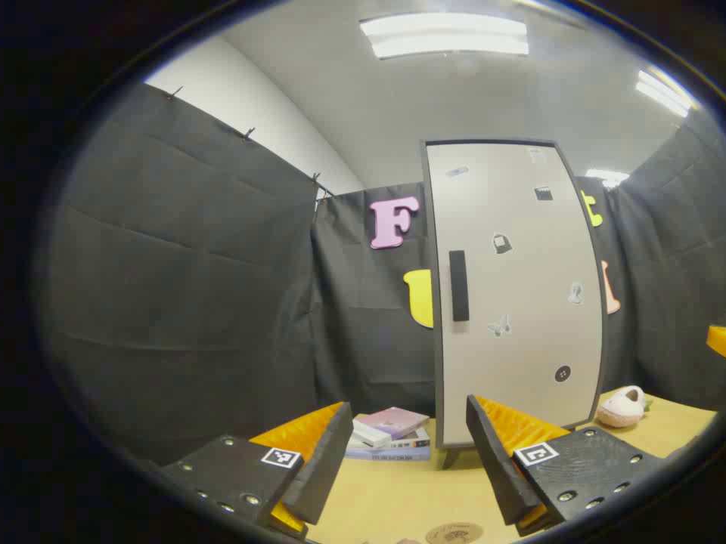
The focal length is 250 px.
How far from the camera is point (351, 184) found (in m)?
2.882

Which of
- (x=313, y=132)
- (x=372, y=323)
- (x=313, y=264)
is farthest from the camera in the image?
(x=313, y=132)

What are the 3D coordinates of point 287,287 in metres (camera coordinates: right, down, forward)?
(-0.371, 0.084, 1.142)

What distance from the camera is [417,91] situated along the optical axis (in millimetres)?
1587

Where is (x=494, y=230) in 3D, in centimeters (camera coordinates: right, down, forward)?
(27.5, -10.4, 45.0)

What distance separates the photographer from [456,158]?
0.524 metres

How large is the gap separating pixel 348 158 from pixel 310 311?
245.5cm

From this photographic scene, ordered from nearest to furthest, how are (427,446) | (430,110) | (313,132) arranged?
(427,446) → (430,110) → (313,132)

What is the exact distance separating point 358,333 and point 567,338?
0.902 m

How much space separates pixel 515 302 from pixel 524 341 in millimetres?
91

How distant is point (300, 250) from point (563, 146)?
2818mm

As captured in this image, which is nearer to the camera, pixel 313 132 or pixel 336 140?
pixel 313 132

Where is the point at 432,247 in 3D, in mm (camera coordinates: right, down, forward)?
(145, -59, 486)

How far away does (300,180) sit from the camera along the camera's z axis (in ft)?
4.566

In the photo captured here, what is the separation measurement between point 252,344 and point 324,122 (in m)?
2.471

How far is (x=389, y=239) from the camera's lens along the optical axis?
1.284 m

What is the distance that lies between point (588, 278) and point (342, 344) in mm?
1038

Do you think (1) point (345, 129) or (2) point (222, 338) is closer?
(2) point (222, 338)

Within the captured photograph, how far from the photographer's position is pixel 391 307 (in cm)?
111.7

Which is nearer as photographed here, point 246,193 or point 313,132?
point 246,193

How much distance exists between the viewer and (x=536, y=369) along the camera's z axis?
0.346 metres

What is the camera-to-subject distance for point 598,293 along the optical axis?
12.81 inches

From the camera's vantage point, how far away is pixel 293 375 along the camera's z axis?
1001mm
